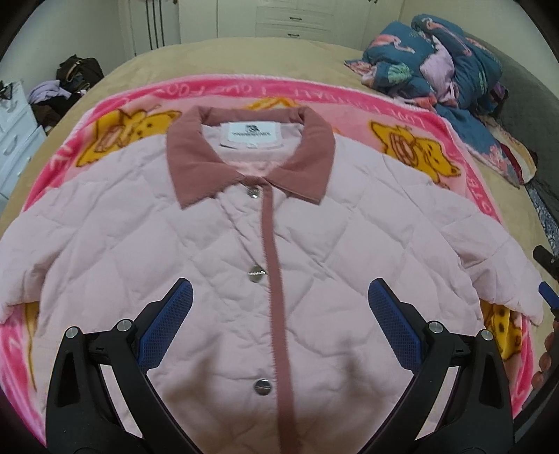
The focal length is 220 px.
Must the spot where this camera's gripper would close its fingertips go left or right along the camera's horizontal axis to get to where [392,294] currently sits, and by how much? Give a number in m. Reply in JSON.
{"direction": "right", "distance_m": 0.055}

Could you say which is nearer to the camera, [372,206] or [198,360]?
[198,360]

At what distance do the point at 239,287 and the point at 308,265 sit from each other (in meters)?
0.07

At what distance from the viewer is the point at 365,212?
0.763 ft

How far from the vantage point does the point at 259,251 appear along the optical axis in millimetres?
200

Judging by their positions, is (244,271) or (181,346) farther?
(244,271)

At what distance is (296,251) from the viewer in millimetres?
204

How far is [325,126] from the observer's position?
29.7cm

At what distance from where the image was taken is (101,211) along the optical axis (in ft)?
0.64

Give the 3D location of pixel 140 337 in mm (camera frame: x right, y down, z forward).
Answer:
(-53, 44, 60)

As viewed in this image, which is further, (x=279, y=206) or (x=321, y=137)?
(x=321, y=137)

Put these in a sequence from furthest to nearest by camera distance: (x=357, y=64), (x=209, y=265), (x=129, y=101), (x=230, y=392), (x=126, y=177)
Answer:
(x=357, y=64) > (x=129, y=101) > (x=126, y=177) > (x=209, y=265) > (x=230, y=392)

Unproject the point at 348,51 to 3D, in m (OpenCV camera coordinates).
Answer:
(0.429, -1.064, 0.980)

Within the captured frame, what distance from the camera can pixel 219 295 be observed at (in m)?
0.17

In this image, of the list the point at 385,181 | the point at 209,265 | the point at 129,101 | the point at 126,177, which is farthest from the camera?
the point at 129,101

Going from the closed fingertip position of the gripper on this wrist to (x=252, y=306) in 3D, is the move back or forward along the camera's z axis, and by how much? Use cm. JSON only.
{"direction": "forward", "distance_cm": 4.1}

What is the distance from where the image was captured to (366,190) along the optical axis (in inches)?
9.87

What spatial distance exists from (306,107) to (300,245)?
238mm

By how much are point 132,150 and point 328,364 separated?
35.0 cm

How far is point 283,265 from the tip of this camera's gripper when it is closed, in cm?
6.5

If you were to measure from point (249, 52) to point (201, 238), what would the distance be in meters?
0.93

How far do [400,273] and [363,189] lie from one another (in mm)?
112

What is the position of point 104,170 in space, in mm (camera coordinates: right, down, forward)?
(-246, -73, 223)

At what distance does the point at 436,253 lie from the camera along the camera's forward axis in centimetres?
20.1

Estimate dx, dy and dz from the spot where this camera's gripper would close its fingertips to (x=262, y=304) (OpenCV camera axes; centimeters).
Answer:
(-1.4, 3.5, 4.3)

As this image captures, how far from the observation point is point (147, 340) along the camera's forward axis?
0.199ft

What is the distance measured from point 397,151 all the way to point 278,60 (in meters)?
0.63
